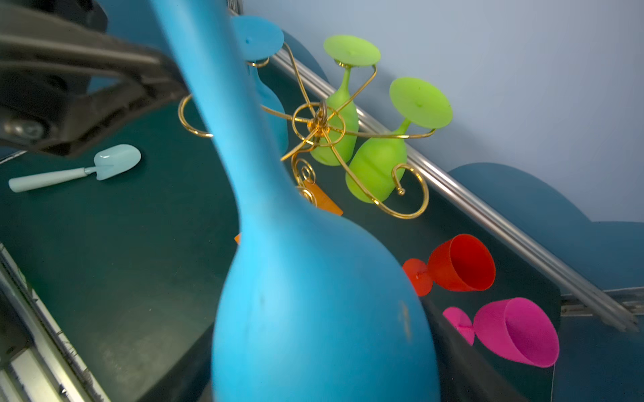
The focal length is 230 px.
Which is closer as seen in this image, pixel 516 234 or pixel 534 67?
pixel 534 67

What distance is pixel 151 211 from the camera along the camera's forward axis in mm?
469

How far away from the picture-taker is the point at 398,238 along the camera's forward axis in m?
0.547

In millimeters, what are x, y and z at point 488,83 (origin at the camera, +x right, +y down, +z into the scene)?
(306, -176, 422)

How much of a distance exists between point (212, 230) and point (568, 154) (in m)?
0.696

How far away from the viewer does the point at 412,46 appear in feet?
1.524

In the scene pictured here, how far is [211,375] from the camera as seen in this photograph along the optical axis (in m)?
0.066

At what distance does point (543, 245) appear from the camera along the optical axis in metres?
0.546

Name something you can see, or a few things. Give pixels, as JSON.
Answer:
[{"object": "red glass", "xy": [460, 262]}, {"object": "pink glass", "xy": [516, 331]}]

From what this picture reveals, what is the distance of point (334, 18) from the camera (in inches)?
21.15

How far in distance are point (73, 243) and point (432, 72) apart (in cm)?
76.3

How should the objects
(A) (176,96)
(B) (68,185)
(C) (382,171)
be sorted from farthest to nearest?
(B) (68,185) → (C) (382,171) → (A) (176,96)

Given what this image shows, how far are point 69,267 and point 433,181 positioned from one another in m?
0.765

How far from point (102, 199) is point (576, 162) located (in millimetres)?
916

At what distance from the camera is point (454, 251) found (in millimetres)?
421

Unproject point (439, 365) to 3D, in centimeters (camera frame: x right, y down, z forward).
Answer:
(3.7, 5.4, 7.2)

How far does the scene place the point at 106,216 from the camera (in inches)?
17.63

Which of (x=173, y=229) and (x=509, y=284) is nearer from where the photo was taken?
(x=173, y=229)
